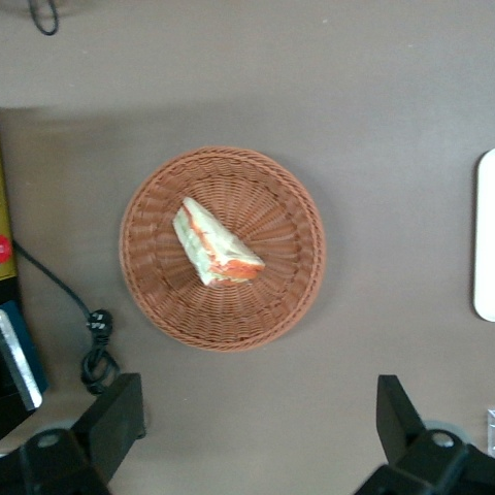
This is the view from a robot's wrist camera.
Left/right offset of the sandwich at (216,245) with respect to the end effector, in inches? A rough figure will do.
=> Left 3 in
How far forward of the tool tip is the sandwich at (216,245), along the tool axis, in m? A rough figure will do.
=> 0.37 m
